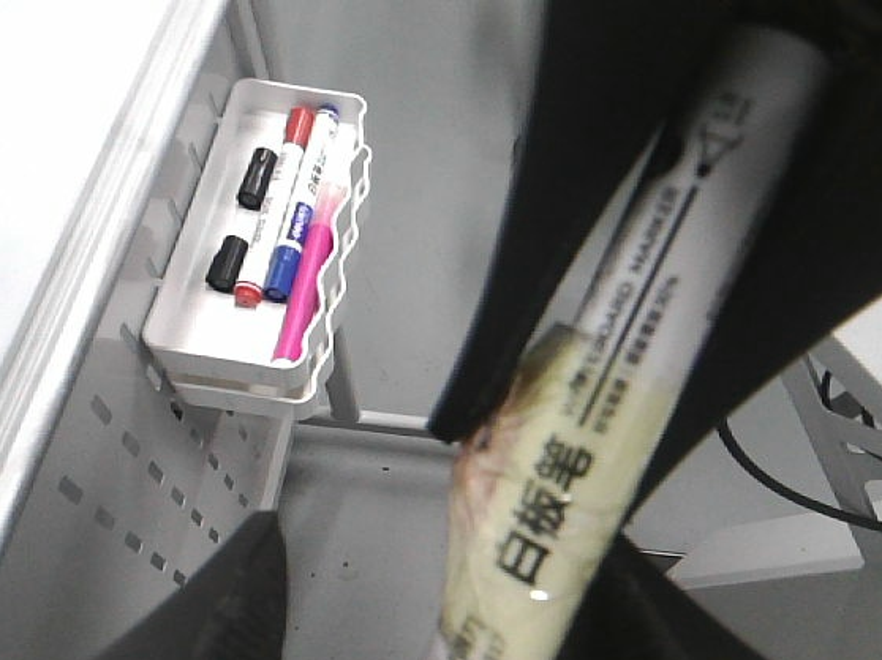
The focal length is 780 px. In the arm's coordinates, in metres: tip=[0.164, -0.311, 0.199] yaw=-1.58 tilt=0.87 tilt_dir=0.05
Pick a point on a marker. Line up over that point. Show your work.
Marker: at (299, 119)
Going straight down, the gripper lands at: (426, 569)
Offset right in the image ~ -0.093 m
Offset up in the image ~ 0.335 m
Image right, in the arm's axes = (cos(yaw), sin(yaw)) = (cos(-1.58), sin(-1.58)) = (-0.009, -1.000)
Image up, in the arm's axes = (-sin(yaw), cos(yaw)) = (1.000, -0.009)
Move = offset right * image right + offset up * image up = -0.093 * (-0.009, -1.000) + 0.335 * (1.000, -0.009) = (0.336, 0.090) m
Target = tip + move = (0.164, -0.311) + (0.336, 0.090) = (0.500, -0.221) m
Length of the move = sqrt(0.336**2 + 0.090**2) = 0.348 m
Lined up before moving (within 0.02 m)? 0.348 >= 0.02, so no
